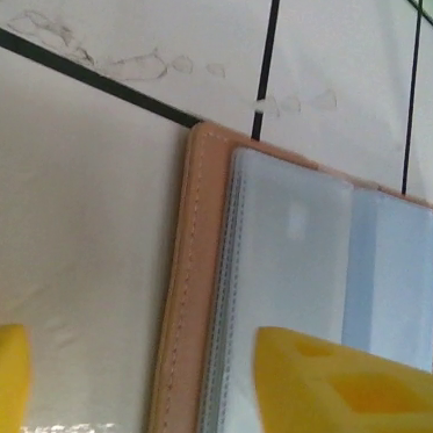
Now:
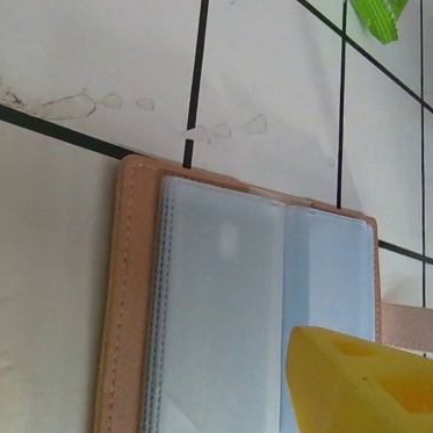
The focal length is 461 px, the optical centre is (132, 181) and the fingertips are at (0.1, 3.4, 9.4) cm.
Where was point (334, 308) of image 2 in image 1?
[397, 299]
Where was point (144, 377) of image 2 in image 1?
[206, 359]
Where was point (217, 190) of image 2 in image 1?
[288, 167]
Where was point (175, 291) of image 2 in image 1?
[244, 272]
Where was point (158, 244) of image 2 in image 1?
[227, 220]
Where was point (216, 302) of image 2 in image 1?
[282, 285]
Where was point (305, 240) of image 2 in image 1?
[372, 226]
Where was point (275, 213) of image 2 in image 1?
[344, 195]
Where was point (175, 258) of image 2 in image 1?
[245, 236]
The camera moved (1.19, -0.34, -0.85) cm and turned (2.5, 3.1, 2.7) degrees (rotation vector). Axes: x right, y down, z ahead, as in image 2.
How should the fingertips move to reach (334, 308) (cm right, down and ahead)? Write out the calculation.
Match in image 1: (397, 299)
Lens distortion: small
With the camera's turn undone = (397, 299) rotated by (-2.5, -3.1, -2.7) degrees = (373, 305)
Shift in x = 373 - 334 = 39 px
Pixels from centre = 373 - 132 = 241 px
Depth = (focal length * move right - pixels from centre * move ahead) / shift = (461 * 1.19 - 241 * (-0.85)) / 39 = (548.59 - (-204.85)) / 39 = 753.44 / 39 = 19.3 cm
Right of the camera: about 8.6 cm
Down from the camera: about 5.4 cm
Offset = (right, down, depth) - fingertips = (8.6, 5.4, 19.3) - (0.1, 3.4, 9.4) = (8.5, 2.0, 9.9) cm
Between the fingers? no
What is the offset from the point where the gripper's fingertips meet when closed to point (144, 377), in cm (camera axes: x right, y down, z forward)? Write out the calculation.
Match in image 1: (206, 359)
Lens distortion: small
With the camera's turn undone = (206, 359) rotated by (-2.5, -3.1, -2.7) degrees = (191, 378)
Shift in x = 191 - 144 = 47 px
Pixels from centre = 191 - 132 = 59 px
Depth = (focal length * move right - pixels from centre * move ahead) / shift = (461 * 1.19 - 59 * (-0.85)) / 47 = (548.59 - (-50.15)) / 47 = 598.74 / 47 = 12.7 cm
Right of the camera = (x - centre x) * depth / focal length = (144 - 132) * 12.7 / 461 = 0.3 cm
Down from the camera = (y - centre y) * depth / focal length = (377 - 181) * 12.7 / 461 = 5.4 cm
Offset = (right, down, depth) - fingertips = (0.3, 5.4, 12.7) - (0.1, 3.4, 9.4) = (0.2, 2.0, 3.3) cm
Between the fingers? no
